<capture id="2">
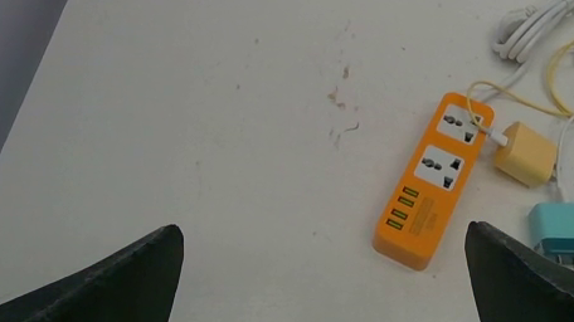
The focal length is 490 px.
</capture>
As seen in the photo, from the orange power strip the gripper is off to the left.
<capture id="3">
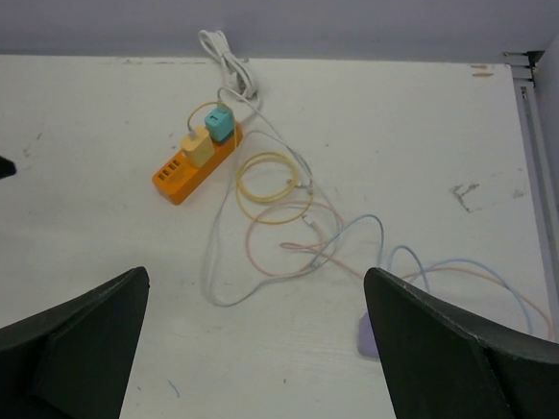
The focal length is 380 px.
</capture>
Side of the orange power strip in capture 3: left.
